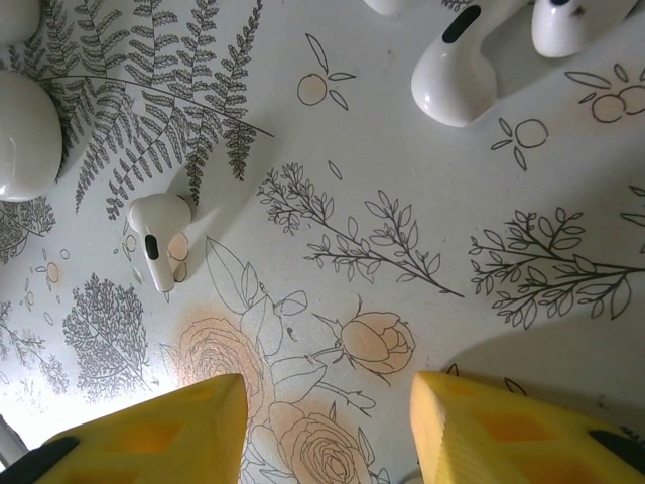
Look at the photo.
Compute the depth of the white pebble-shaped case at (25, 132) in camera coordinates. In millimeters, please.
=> ~143 mm
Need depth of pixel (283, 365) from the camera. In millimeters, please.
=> ~112 mm
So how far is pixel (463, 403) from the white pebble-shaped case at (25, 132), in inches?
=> ~6.6 in
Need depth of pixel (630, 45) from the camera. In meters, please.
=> ~0.068 m
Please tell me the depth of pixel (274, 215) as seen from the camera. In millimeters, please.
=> ~109 mm
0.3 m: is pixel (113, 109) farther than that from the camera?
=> no
